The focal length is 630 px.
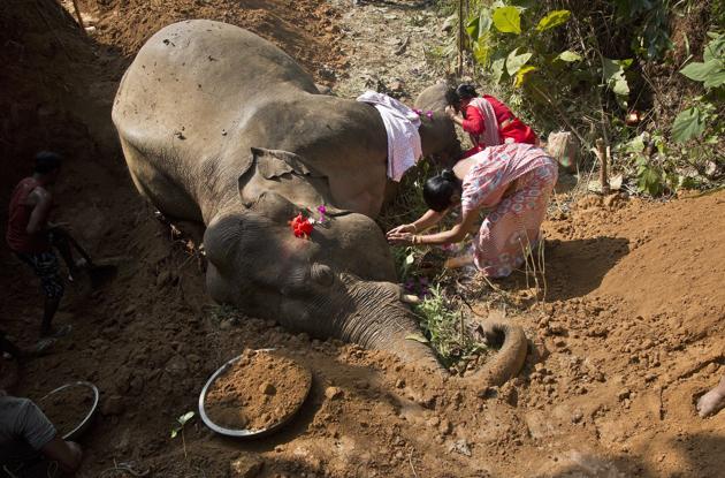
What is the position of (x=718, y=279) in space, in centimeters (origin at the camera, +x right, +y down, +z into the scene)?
(234, 26, 411)

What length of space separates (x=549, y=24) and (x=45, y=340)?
17.5ft

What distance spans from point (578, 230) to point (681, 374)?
1909 millimetres

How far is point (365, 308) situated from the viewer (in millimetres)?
4227

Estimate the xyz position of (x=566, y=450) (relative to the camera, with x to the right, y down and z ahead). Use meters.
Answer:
(1.09, 1.13, 3.35)

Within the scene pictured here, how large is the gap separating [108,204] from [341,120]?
3.02 metres

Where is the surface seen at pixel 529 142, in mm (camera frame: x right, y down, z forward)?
(1562, -902, 5848)

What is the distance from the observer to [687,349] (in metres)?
3.82

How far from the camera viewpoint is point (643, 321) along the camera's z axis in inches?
162

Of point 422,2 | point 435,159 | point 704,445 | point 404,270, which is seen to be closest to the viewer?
point 704,445

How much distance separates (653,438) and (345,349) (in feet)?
6.20

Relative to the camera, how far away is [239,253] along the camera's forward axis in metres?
4.44

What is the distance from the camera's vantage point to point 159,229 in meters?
6.24

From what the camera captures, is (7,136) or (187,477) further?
(7,136)

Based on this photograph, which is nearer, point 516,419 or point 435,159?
point 516,419

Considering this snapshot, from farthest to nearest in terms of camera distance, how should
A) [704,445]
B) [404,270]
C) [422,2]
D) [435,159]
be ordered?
[422,2]
[435,159]
[404,270]
[704,445]

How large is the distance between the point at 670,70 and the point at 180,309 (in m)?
4.88

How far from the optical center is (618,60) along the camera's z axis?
6152 millimetres

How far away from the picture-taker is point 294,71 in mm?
6066

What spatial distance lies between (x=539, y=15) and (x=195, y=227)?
13.3ft

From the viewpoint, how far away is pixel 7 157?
6.53 metres

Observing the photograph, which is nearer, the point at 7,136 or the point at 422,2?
the point at 7,136

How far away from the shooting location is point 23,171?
666 cm
